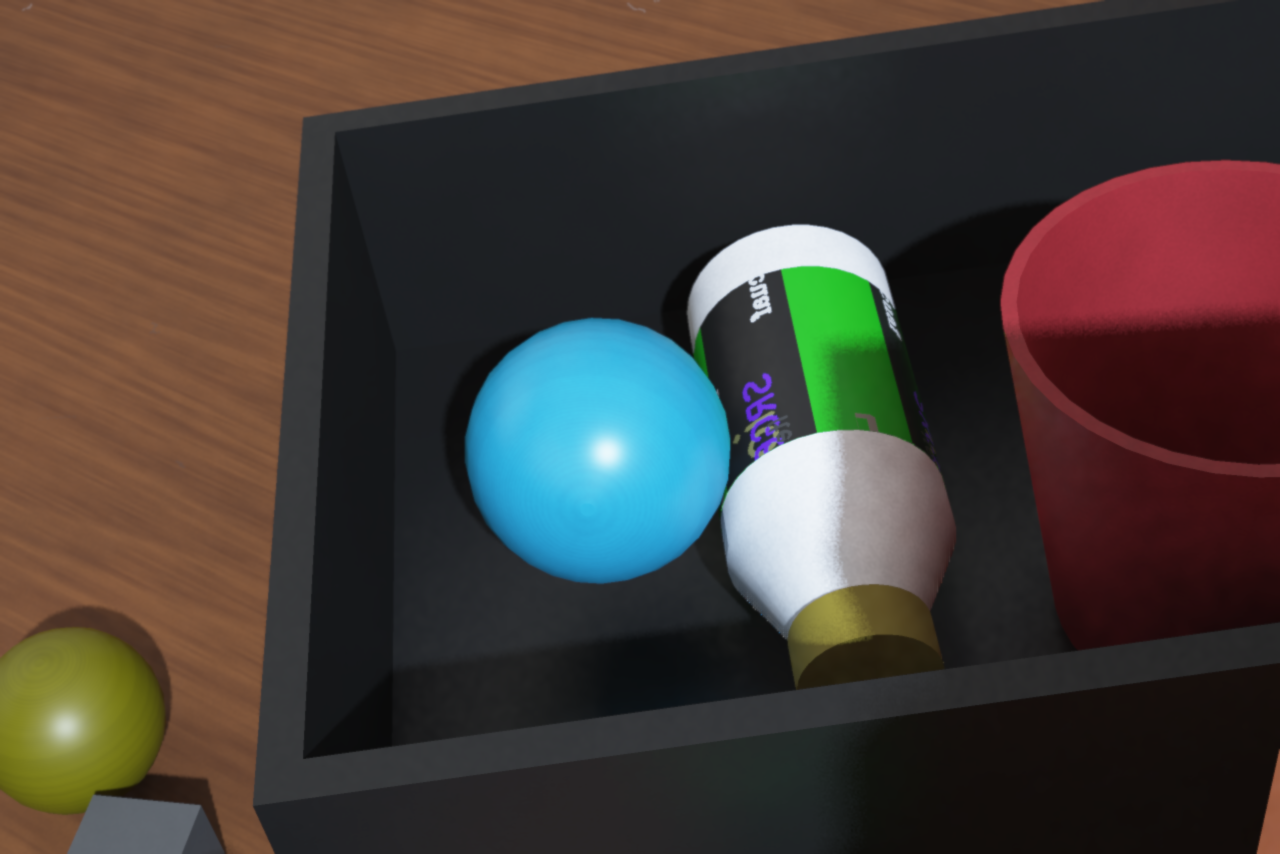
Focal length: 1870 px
What's the distance to the surface at [598, 711] from the camera position?
=> 0.41m
What depth does the camera see the ball @ [76, 719] at?
=> 0.38m
Give me the depth of the bottle @ [824, 454].
=> 0.39m
What's the depth to the surface at [698, 253]?
=> 0.49m
what depth is the surface at [115, 582] at
=> 0.46m
How far away does the surface at [973, 816] sit from the point where this was shot?
=> 0.33m
What's the range from the camera to the surface at [647, 769]?
=> 0.32m
What's the camera's distance to the surface at [492, 427]?
=> 0.38m
